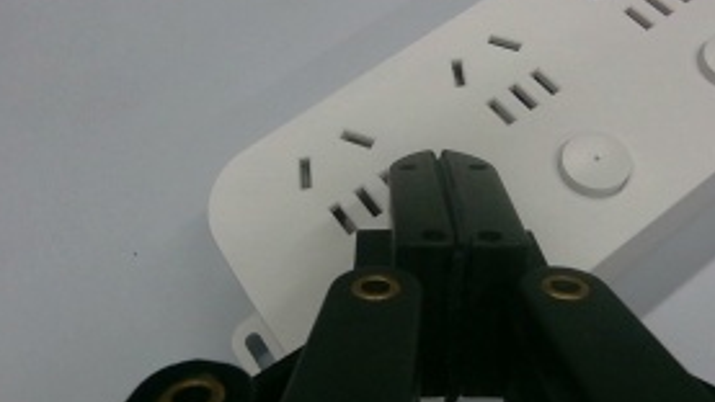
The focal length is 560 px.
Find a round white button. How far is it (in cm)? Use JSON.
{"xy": [594, 158], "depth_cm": 11.5}
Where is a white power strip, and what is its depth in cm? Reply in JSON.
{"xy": [667, 47], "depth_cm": 12.7}
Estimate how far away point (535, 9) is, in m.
0.134
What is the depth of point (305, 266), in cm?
11.2
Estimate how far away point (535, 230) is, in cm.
11.2
